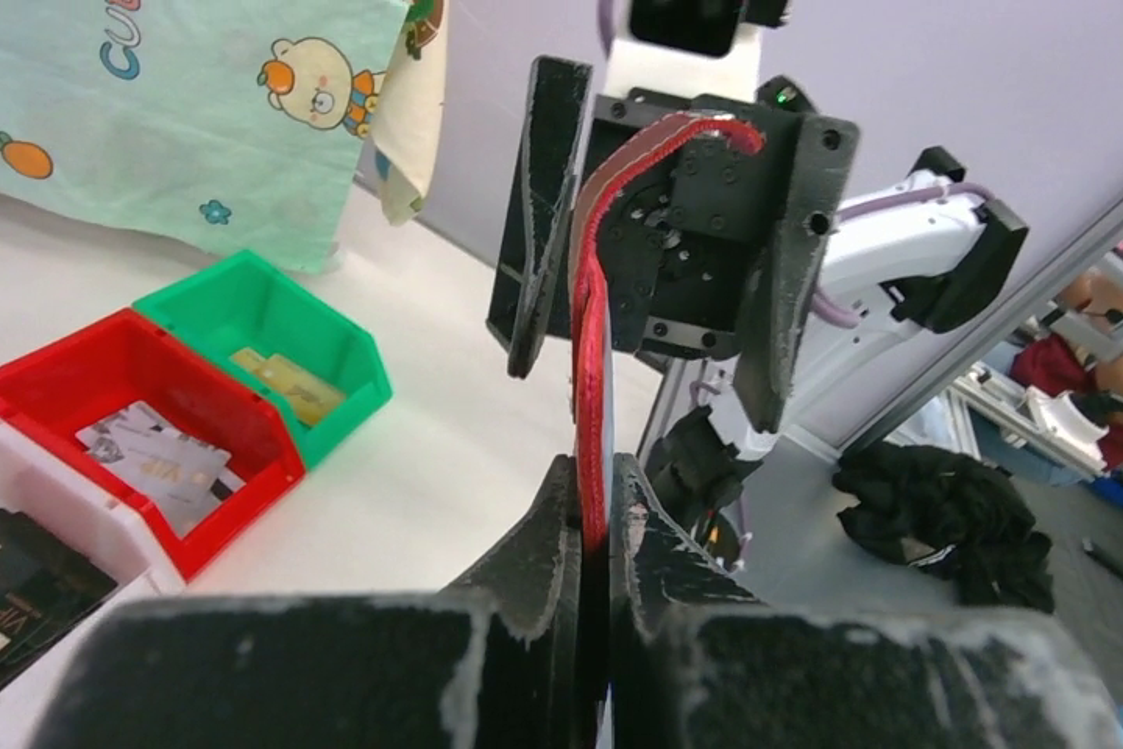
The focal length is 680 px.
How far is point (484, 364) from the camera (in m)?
0.761
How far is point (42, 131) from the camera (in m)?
0.511
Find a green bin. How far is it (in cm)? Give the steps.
Location: (234, 308)
Edge pixels: (200, 273), (361, 421)
Size in pixels = sqrt((361 - 200)**2 + (421 - 273)**2) = 219 px
Real size ~ 18.0 cm
Distance from the camera = focal length * real size / size in pixels = 680 * 18.0 / 219 = 55.9 cm
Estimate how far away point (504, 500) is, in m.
0.651
